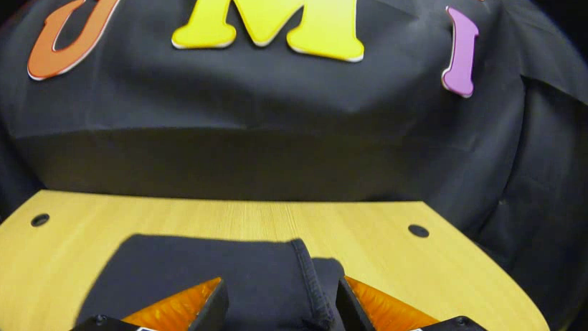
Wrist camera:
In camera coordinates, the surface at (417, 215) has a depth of 19.7in.
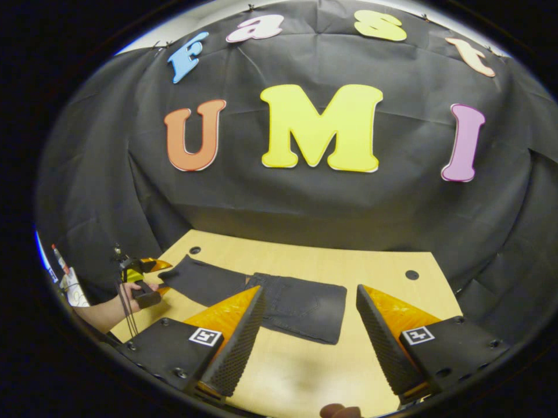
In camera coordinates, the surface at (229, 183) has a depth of 26.8in.
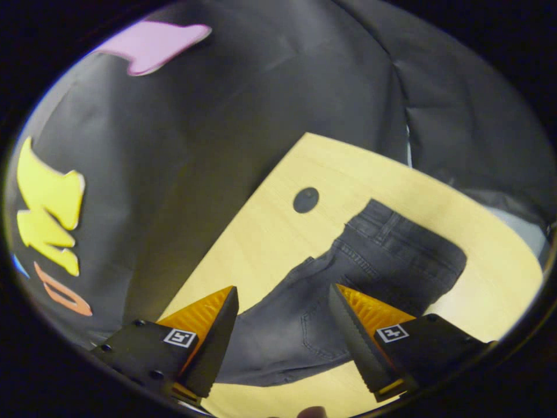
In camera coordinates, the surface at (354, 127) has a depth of 16.5in.
